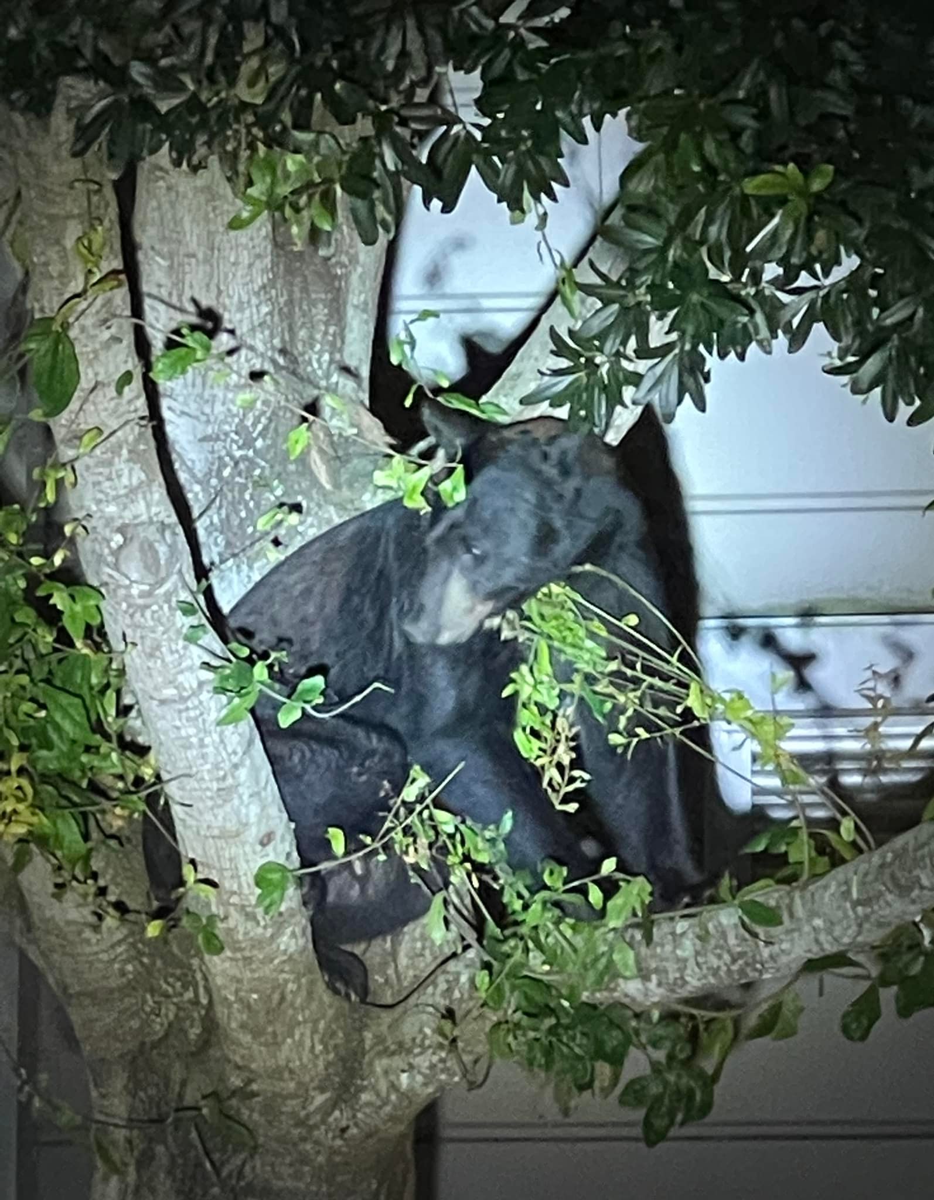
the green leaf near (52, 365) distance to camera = 2.8m
